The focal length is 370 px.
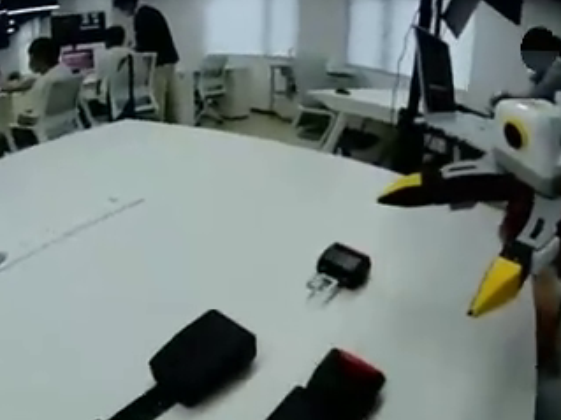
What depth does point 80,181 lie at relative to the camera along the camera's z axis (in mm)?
593

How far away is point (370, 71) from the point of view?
4.16 m

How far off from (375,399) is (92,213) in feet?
1.43

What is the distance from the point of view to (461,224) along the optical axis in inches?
21.98

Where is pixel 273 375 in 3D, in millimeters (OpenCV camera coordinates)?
(-3, 123, 261)

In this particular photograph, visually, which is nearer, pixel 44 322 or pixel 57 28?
pixel 44 322

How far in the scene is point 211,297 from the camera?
1.109 ft

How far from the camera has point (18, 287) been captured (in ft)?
1.04

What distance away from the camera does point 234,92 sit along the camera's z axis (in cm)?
490.4

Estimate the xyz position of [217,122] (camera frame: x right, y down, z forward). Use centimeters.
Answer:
(-74.8, -110.6, 450.8)

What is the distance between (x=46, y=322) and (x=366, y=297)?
0.31 m

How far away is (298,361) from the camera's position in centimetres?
27.7

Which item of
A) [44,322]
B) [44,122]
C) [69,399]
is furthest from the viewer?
[44,122]

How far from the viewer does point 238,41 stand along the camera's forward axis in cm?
494.6

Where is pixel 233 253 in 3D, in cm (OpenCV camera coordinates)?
(-5.2, 4.9, 41.0)

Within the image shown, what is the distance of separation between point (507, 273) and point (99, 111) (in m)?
3.05

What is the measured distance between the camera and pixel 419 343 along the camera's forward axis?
1.008 feet

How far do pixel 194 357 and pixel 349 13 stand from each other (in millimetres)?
4732

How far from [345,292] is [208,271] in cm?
14.2

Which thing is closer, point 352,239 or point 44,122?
point 352,239

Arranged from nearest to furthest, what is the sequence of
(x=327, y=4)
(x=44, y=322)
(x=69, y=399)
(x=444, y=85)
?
1. (x=69, y=399)
2. (x=44, y=322)
3. (x=444, y=85)
4. (x=327, y=4)

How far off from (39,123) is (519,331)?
2301 millimetres

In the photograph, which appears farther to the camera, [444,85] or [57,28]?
[57,28]
